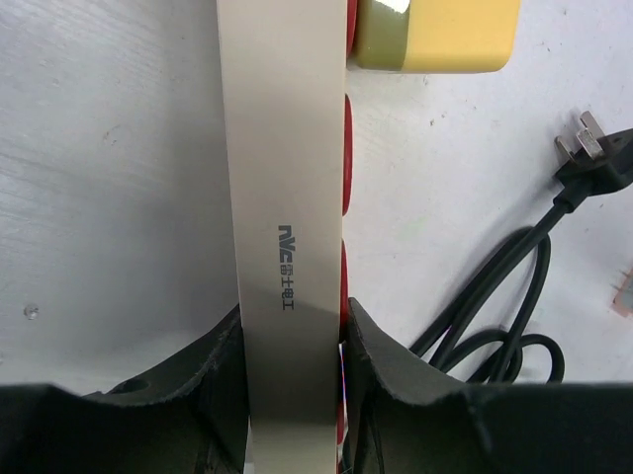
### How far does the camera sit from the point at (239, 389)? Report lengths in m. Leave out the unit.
0.105

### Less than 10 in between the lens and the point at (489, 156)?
yep

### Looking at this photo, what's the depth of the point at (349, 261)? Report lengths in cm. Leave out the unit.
17.3

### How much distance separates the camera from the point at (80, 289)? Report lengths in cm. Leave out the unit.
12.7

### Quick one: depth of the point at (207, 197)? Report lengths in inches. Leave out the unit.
5.4

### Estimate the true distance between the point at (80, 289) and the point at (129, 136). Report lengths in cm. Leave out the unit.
5.3

